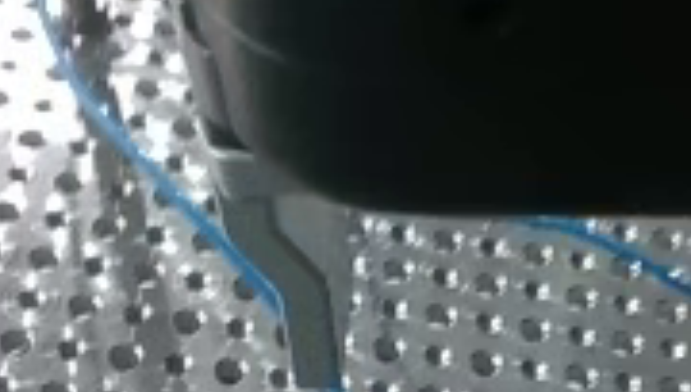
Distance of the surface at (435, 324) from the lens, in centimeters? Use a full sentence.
From the lens, the surface at (435, 324) is about 33.7 cm away.
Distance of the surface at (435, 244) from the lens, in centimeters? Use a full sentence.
From the lens, the surface at (435, 244) is about 35.7 cm away.
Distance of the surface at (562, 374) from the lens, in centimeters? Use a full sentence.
From the lens, the surface at (562, 374) is about 33.0 cm away.
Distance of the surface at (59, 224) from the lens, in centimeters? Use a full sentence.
From the lens, the surface at (59, 224) is about 35.1 cm away.
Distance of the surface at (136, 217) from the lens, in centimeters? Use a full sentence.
From the lens, the surface at (136, 217) is about 35.3 cm away.
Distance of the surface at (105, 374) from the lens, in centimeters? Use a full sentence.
From the lens, the surface at (105, 374) is about 31.8 cm away.
